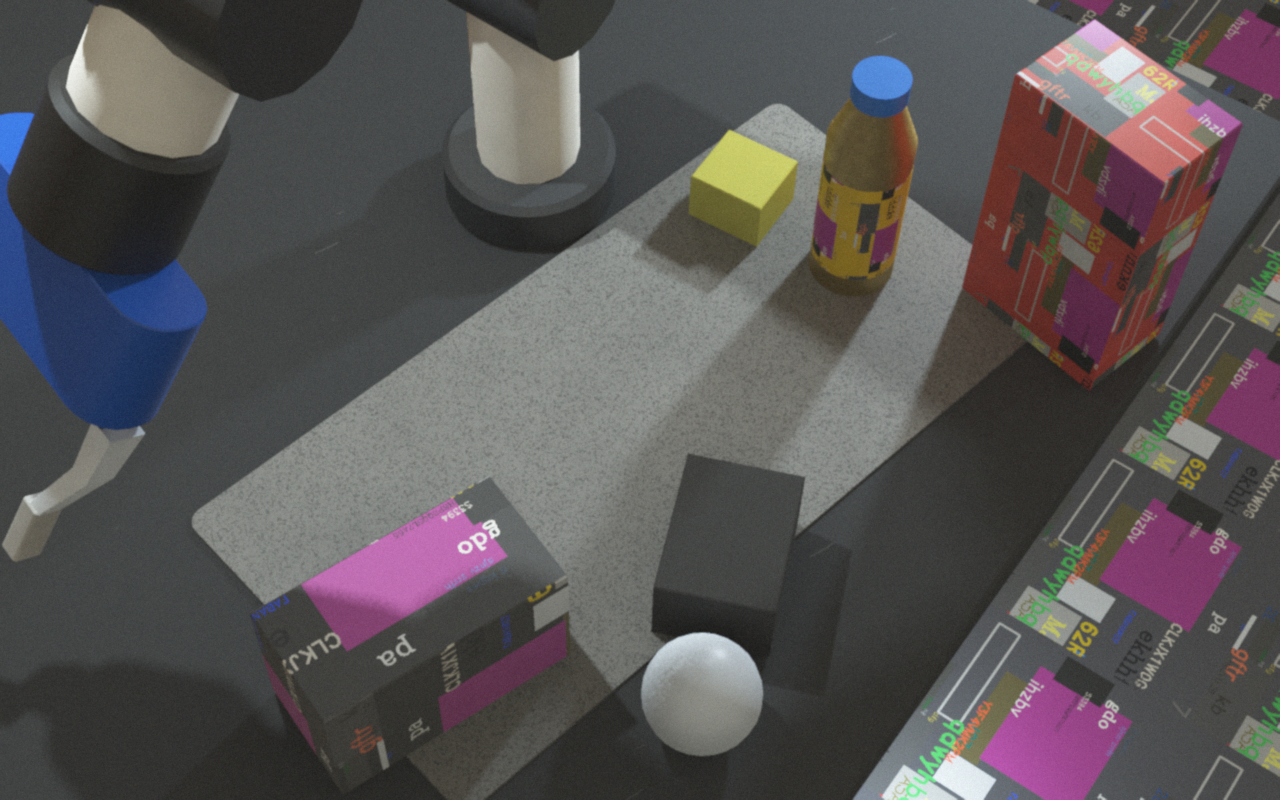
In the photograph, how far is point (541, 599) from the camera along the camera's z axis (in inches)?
34.07

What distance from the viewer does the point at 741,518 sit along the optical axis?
0.92 m

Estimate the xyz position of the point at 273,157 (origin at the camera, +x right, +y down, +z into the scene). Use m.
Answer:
(-0.215, -0.142, 1.113)

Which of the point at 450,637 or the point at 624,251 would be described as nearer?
the point at 450,637

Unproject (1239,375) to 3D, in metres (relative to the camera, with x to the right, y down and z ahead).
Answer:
(0.613, -0.025, 1.944)

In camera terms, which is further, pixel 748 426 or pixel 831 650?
pixel 748 426

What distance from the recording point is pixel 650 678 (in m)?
0.88

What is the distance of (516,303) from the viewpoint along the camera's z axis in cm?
105.2

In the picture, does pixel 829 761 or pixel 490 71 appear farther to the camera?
pixel 490 71

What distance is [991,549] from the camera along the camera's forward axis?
96.9 cm

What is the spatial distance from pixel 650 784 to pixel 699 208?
34.6cm

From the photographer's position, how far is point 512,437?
1001mm

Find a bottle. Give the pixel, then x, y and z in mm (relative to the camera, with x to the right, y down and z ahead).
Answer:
(864, 181), at (116, -113, 980)

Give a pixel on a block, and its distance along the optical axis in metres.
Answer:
(742, 187), 1.059 metres

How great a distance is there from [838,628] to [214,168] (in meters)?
0.40

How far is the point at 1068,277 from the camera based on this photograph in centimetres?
98.1

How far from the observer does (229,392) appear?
1017mm

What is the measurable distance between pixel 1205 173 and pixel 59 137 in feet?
1.76

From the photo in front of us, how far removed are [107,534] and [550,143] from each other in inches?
12.29
